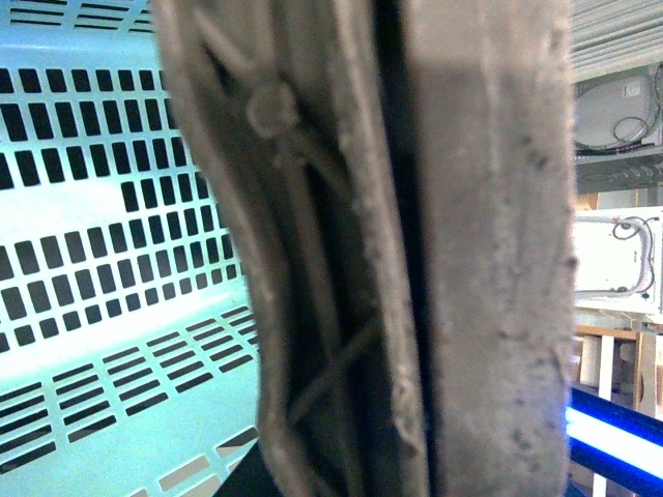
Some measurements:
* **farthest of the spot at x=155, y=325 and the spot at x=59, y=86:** the spot at x=155, y=325
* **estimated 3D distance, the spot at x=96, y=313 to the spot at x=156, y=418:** 95 mm
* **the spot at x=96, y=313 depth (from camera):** 284 mm
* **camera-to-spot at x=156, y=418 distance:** 235 mm
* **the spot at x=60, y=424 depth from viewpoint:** 232 mm
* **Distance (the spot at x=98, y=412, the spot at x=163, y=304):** 90 mm
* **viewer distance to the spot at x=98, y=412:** 240 mm
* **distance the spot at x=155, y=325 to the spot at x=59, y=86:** 170 mm
